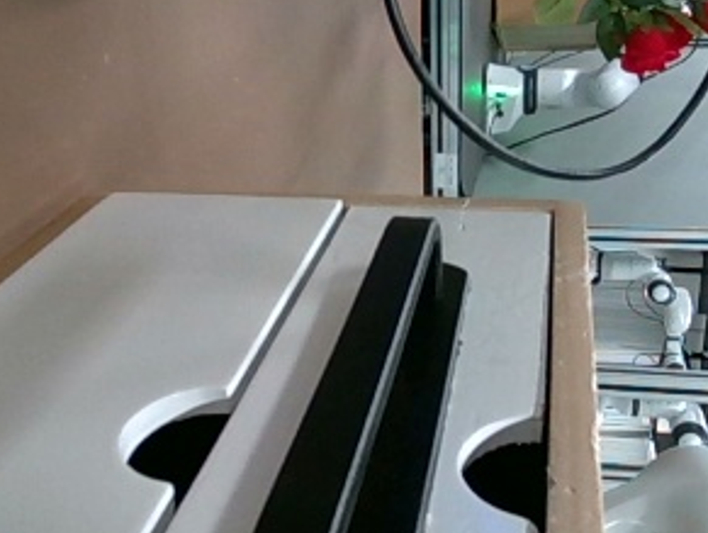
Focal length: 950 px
The handle @ (x=375, y=383) has a depth from the camera of 201 mm.
The point at (x=332, y=307) has a depth from the camera of 298 mm.
The point at (x=20, y=461) has a depth from the camera of 235 mm.
The point at (x=205, y=422) has a depth from the camera of 264 mm.
The point at (x=312, y=485) has a depth from the camera of 170 mm.
The point at (x=414, y=444) has a depth from the camera of 220 mm.
